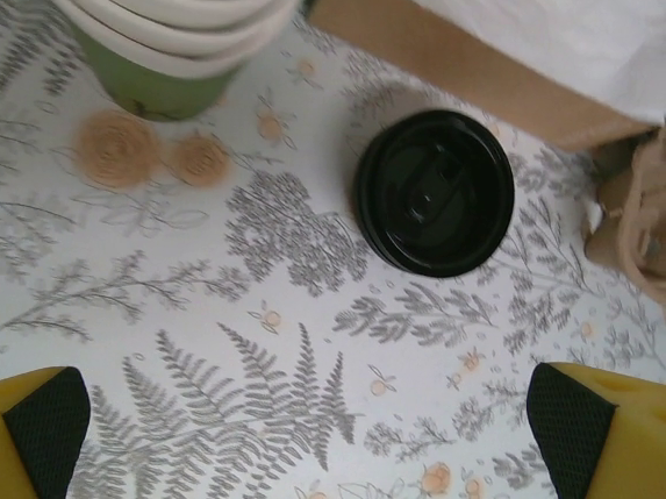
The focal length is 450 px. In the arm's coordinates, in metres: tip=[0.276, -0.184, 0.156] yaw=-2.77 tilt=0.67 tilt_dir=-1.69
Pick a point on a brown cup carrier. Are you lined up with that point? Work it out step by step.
Brown cup carrier: at (628, 205)
Going straight down, the gripper lands at: (207, 324)
Gap right in the image ≈ 0.243 m
Gap up in the image ≈ 0.061 m
Image right, in the arm's axes = (cos(yaw), sin(yaw)) = (cos(-2.77), sin(-2.77)) = (-0.932, -0.363)
Image up, in the arm's axes = (-sin(yaw), cos(yaw)) = (0.363, -0.932)
Move = gap right * image right + gap up * image up = 0.243 * (-0.932, -0.363) + 0.061 * (0.363, -0.932) = (-0.204, -0.145) m
Goal = tip + move = (0.276, -0.184) + (-0.204, -0.145) = (0.072, -0.329) m
Distance to move = sqrt((-0.204)^2 + (-0.145)^2) = 0.250 m
Lined up (within 0.02 m)? 0.250 >= 0.02, so no
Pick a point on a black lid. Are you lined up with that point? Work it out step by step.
Black lid: at (435, 179)
Going straight down, the gripper lands at: (207, 324)
Gap right in the image ≈ 0.124 m
Gap up in the image ≈ 0.075 m
Image right, in the arm's axes = (cos(yaw), sin(yaw)) = (cos(-2.77), sin(-2.77)) = (-0.932, -0.363)
Image up, in the arm's axes = (-sin(yaw), cos(yaw)) = (0.363, -0.932)
Move = gap right * image right + gap up * image up = 0.124 * (-0.932, -0.363) + 0.075 * (0.363, -0.932) = (-0.088, -0.115) m
Goal = tip + move = (0.276, -0.184) + (-0.088, -0.115) = (0.188, -0.299) m
Distance to move = sqrt((-0.088)^2 + (-0.115)^2) = 0.145 m
Lined up (within 0.02 m)? 0.145 >= 0.02, so no
